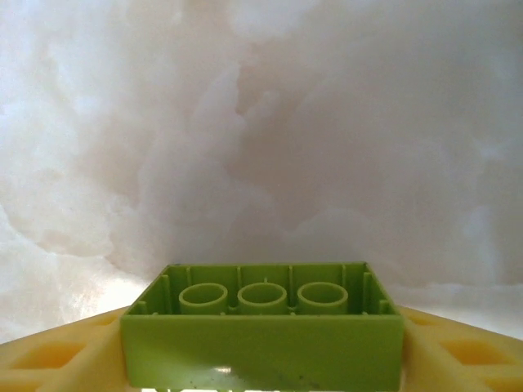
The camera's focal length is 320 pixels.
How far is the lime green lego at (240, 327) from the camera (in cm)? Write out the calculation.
Actual size ≈ 6.4 cm
Edge pixels: (121, 327), (403, 327)
Size in pixels = 403 - 121 = 282 px
Distance = focal length × actual size / size in pixels = 320 × 6.4 / 282 = 7.3 cm
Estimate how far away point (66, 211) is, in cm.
10.3
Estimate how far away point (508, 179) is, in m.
0.09
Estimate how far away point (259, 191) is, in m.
0.10
